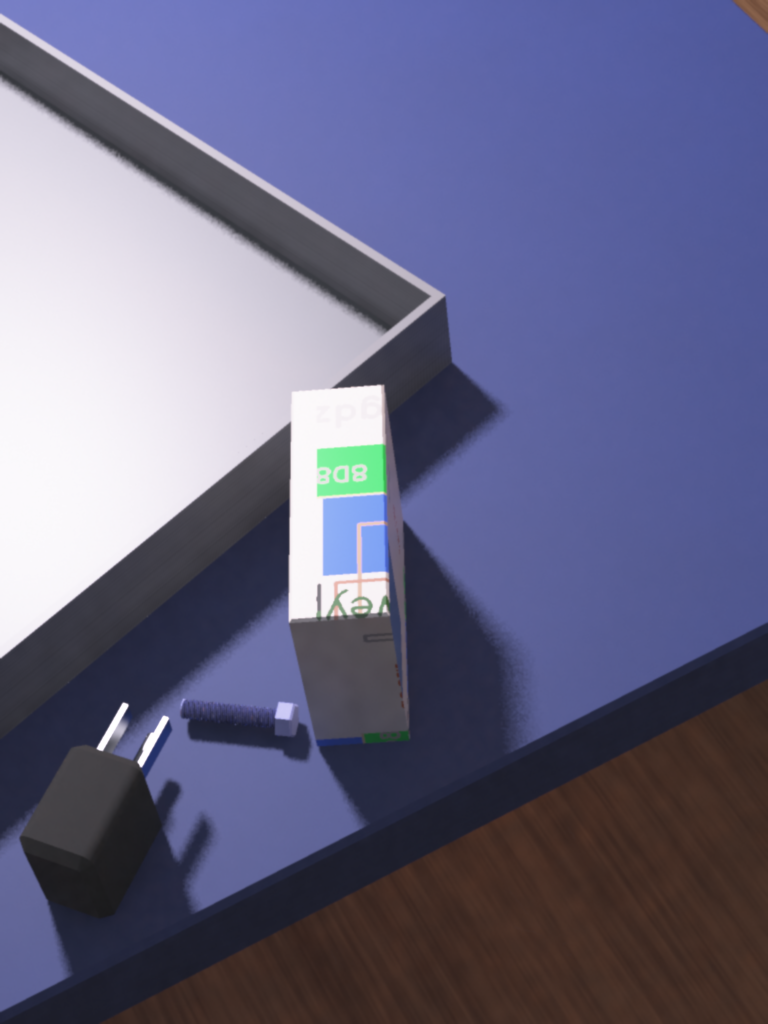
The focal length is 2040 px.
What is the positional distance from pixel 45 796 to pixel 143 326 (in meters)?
0.201

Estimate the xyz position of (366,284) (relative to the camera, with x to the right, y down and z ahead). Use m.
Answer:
(-0.006, -0.075, 0.670)

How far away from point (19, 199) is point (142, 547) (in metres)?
0.194

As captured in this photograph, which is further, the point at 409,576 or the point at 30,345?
the point at 30,345

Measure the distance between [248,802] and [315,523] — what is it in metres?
0.084

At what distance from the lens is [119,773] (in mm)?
543

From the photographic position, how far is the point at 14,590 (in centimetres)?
62.3

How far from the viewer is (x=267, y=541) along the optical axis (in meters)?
0.629

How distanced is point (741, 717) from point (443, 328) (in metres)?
0.748

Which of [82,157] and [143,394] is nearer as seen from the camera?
[143,394]

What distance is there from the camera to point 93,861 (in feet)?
1.738

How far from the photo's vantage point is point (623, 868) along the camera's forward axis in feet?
4.206

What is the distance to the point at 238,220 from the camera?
710 millimetres

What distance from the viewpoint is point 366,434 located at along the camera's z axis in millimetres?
569

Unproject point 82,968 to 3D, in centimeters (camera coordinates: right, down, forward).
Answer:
(-8.1, 12.2, 54.5)

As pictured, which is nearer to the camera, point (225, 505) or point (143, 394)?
point (225, 505)

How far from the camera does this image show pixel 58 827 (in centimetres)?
53.4

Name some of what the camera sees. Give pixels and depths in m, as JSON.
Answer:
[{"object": "plug", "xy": [95, 822], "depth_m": 0.534}, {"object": "bolt", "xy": [244, 715], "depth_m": 0.582}]
